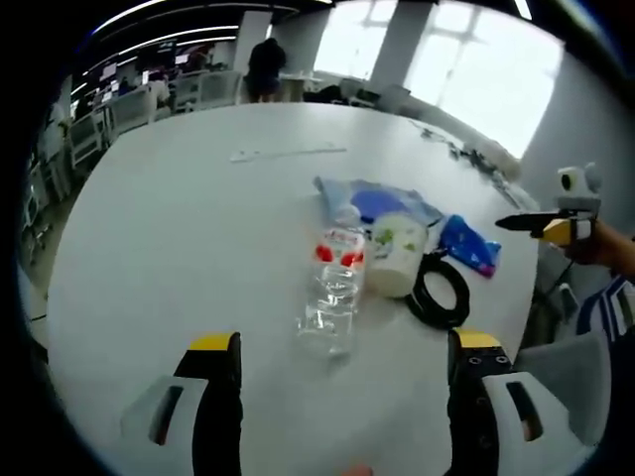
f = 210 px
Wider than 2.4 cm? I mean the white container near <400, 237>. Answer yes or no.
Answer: Yes
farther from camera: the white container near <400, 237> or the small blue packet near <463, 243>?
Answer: In terms of distance to the camera, between the white container near <400, 237> and the small blue packet near <463, 243> the larger belongs to the small blue packet.
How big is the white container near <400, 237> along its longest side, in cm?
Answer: The span of the white container near <400, 237> along its longest direction is 9.9 cm.
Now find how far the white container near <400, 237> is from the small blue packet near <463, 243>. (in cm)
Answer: The Euclidean distance from the small blue packet near <463, 243> to the white container near <400, 237> measures 19.8 cm.
